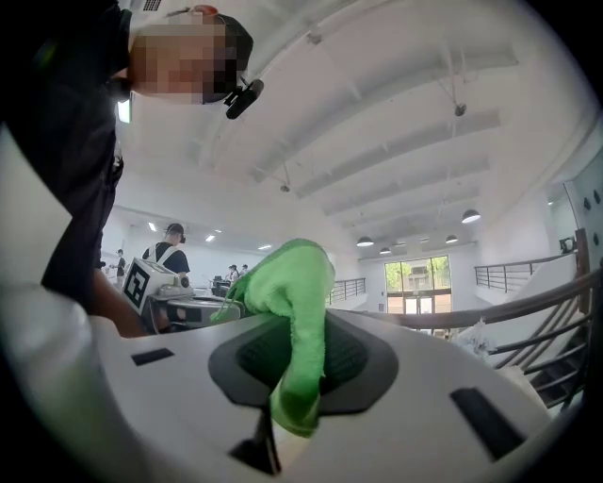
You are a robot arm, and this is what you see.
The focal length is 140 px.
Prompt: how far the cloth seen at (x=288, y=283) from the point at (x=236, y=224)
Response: Approximately 10.5 feet.

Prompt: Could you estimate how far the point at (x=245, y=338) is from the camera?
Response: The camera is 0.2 feet from the point at (x=245, y=338).

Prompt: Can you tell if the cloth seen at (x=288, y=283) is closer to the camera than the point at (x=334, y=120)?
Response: yes

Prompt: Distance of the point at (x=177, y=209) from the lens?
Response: That's 6.8 feet.

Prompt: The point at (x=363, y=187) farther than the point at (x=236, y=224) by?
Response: Around 3.0 feet, I think.

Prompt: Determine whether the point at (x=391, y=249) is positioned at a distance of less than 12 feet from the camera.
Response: no

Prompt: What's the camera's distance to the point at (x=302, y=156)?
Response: Roughly 9.4 feet from the viewpoint.

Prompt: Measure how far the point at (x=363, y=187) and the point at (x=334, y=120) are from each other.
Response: ~7.5 feet

